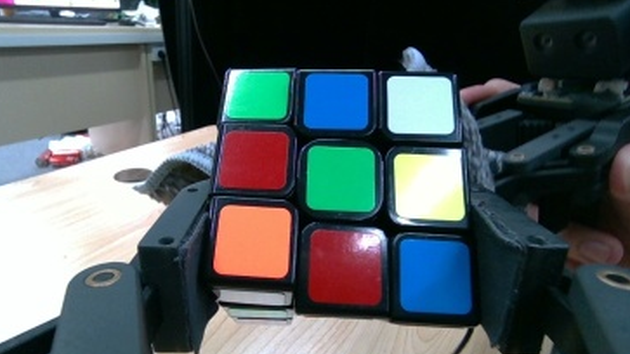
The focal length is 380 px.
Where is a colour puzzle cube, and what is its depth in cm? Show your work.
Location: (341, 242)
Edge pixels: (212, 194), (467, 198)
Size in the image = √((467 − 212)² + (198 − 194)²) = 255 px
Real size ≈ 6.0 cm
Depth = focal length × real size / size in the image = 380 × 6.0 / 255 = 8.9 cm
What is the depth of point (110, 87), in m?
1.67
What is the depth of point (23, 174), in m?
1.86
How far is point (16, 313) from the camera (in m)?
0.26
